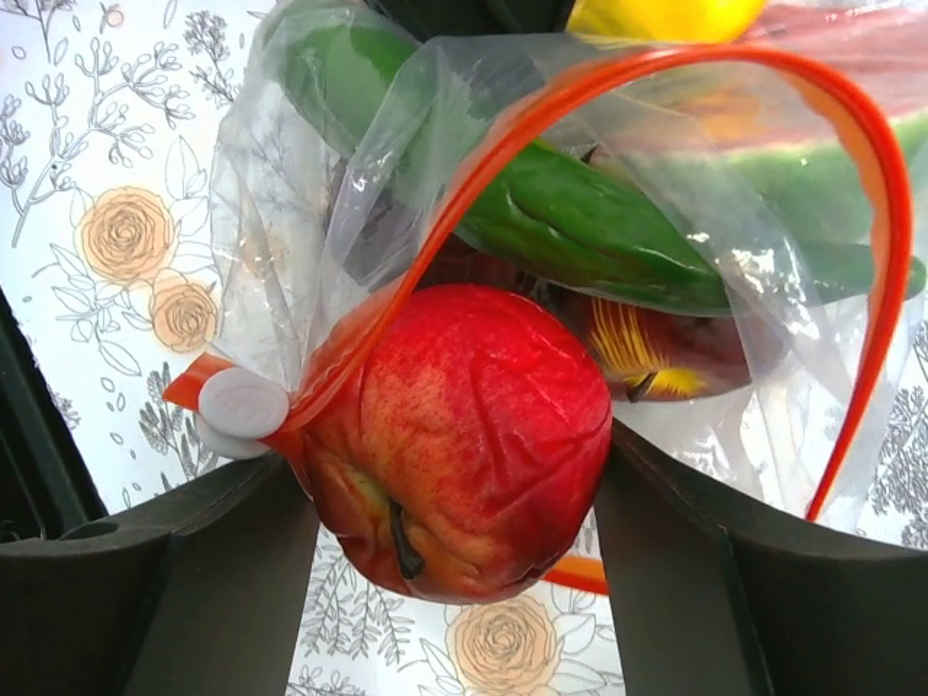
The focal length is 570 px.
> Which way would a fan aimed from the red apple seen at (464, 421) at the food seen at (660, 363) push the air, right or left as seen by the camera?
Right
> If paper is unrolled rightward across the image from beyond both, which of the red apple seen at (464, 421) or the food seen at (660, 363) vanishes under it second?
The food
